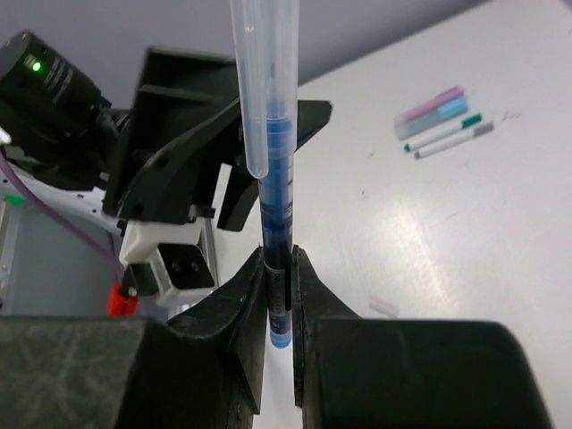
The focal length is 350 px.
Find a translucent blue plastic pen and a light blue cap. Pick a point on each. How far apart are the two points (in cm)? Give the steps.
Translucent blue plastic pen: at (264, 24), depth ≈ 6.7 cm
Light blue cap: at (456, 107), depth ≈ 56.0 cm
Gap across the image ≈ 29.9 cm
Depth gap = 56.0 − 6.7 = 49.3 cm
Total distance = √(gap across the image² + depth gap²) = √(29.9² + 49.3²) = 57.7 cm
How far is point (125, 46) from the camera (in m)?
0.602
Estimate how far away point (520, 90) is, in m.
0.546
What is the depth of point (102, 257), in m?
0.707
